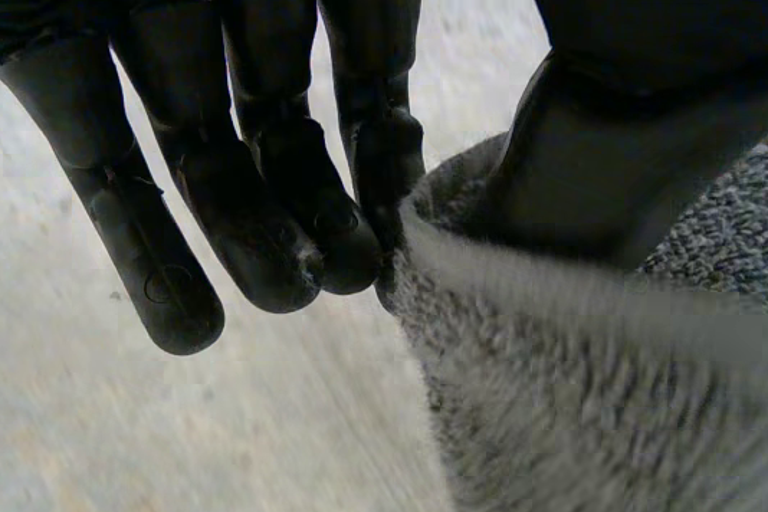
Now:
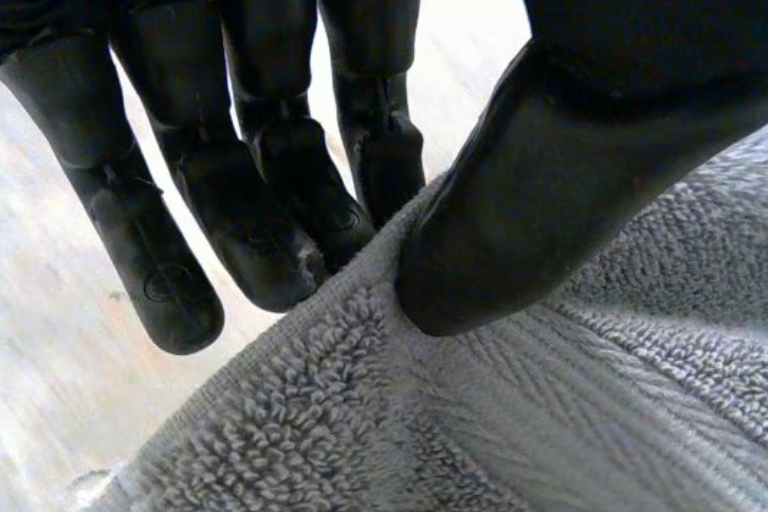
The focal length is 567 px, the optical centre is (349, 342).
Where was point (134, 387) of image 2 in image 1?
out of view
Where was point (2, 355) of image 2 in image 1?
out of view
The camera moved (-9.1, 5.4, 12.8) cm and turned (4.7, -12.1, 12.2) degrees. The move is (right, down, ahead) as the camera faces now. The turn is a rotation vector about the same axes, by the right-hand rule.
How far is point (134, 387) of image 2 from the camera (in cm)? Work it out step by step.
In image 1: out of view, so can't triangulate
Depth ≈ 53.8 cm
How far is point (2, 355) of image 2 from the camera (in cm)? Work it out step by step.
In image 1: out of view, so can't triangulate
Depth ≈ 55.3 cm
